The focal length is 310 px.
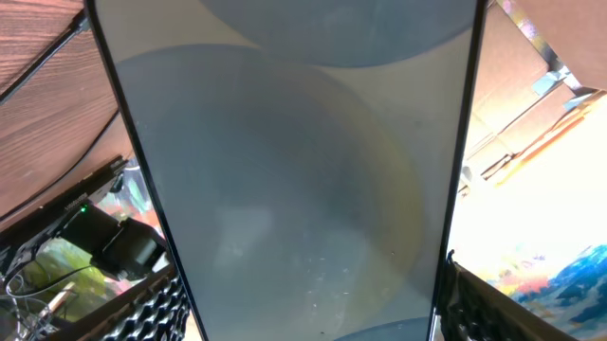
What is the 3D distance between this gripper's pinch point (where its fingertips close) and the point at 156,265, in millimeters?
453

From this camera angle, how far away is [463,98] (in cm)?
6.4

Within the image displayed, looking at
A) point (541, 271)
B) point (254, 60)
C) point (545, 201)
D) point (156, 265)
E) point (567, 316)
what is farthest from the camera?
point (567, 316)

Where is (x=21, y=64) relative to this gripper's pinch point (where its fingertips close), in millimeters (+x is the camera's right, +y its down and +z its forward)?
(-205, -111, 127)

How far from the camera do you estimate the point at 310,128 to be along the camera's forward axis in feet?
0.22

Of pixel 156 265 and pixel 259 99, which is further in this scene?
pixel 156 265

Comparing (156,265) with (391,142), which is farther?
(156,265)

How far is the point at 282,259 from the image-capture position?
82mm

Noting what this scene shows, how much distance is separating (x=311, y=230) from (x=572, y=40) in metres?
0.97

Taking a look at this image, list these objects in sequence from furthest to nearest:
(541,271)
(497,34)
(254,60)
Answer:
1. (541,271)
2. (497,34)
3. (254,60)

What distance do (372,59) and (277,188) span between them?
3.5 centimetres

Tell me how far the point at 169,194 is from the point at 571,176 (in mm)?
1293

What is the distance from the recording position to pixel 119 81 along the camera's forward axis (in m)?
0.06

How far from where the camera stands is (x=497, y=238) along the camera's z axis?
1.14 metres

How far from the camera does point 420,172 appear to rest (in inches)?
2.83

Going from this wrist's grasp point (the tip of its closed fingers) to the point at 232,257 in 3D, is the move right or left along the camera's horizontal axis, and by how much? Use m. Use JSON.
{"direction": "left", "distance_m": 0.018}

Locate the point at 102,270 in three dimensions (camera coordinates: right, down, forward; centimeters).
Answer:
(-28.7, 14.2, 43.5)

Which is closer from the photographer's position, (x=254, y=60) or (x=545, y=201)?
(x=254, y=60)

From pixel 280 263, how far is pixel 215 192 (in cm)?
2.6

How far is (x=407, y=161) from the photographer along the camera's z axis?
7.1 cm

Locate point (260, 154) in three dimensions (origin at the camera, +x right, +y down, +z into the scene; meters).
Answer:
(-0.010, -0.004, 0.070)

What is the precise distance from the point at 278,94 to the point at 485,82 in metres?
1.01

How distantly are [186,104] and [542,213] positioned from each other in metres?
1.34

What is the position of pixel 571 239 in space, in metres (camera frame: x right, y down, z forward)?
(0.973, 0.248, 1.111)

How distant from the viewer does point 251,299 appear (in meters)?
0.09

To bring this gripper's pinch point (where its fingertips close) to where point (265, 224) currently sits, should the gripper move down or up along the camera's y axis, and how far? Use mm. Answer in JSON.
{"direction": "up", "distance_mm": 20}

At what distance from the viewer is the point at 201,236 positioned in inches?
3.14
